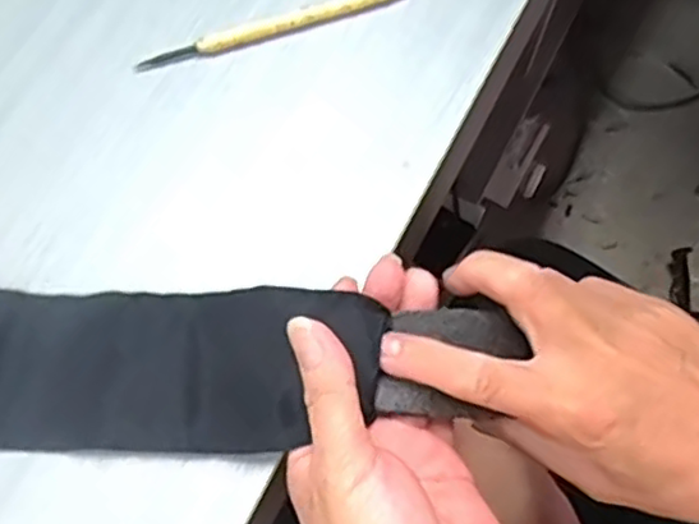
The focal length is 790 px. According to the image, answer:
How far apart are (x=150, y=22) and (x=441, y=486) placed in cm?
27.9

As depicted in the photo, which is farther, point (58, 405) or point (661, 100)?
point (661, 100)

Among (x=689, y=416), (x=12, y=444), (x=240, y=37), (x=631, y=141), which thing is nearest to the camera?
(x=689, y=416)

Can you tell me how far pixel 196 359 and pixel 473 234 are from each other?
626 millimetres

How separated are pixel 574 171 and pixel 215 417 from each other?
99.5 cm

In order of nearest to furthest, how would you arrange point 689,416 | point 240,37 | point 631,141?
1. point 689,416
2. point 240,37
3. point 631,141

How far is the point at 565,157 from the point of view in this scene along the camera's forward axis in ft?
3.97

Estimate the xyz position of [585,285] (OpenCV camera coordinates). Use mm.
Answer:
(104, 11, 352)

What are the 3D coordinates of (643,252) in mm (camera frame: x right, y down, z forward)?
(434, -14, 1184)

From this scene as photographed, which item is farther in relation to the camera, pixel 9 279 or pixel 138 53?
pixel 138 53

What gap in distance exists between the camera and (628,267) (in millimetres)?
1183

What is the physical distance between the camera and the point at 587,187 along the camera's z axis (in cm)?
121.4

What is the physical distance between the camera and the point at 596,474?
1.062 ft

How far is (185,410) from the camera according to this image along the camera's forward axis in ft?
1.10

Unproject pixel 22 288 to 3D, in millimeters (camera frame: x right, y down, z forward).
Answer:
(-150, 12, 358)

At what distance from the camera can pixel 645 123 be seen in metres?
1.24

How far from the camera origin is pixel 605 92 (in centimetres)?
130.8

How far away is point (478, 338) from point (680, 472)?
91 mm

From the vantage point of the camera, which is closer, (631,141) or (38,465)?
(38,465)

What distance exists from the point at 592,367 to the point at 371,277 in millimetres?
95

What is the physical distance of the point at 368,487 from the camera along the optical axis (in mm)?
275

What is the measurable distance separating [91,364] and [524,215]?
0.97 metres

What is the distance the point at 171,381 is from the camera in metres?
0.34
